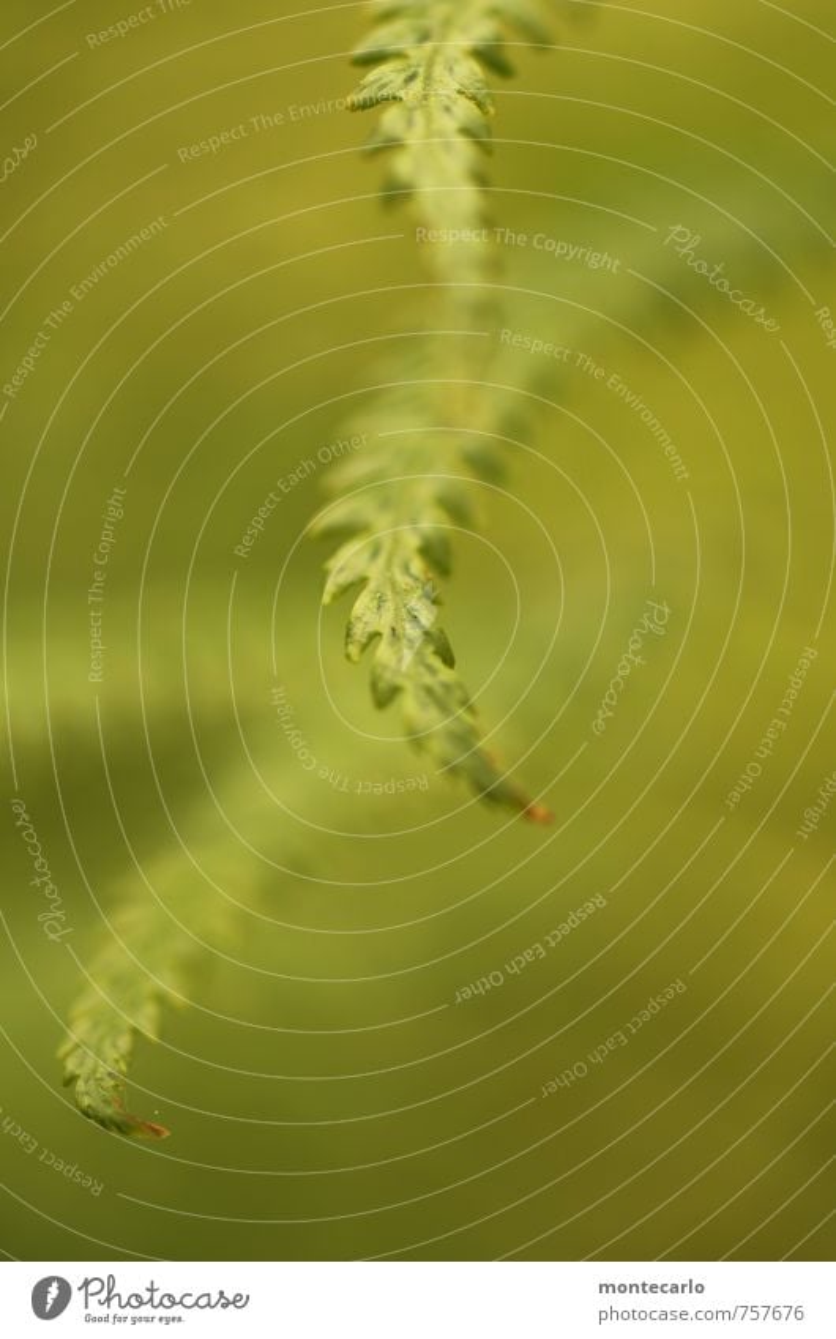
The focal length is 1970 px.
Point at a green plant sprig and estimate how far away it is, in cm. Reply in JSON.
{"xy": [415, 557], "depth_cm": 13.9}
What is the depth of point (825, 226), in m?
0.17
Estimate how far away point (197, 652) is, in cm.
17.8
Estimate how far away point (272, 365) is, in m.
0.18
